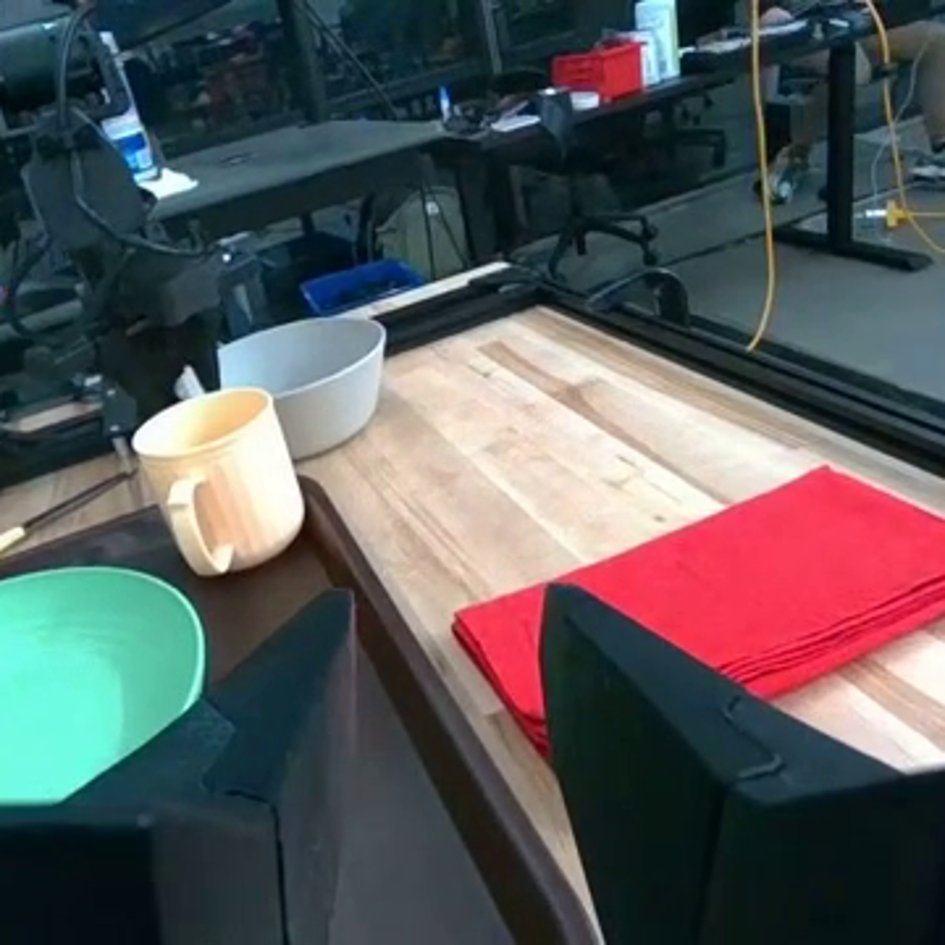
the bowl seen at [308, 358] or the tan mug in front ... The tan mug.
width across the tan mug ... 81mm.
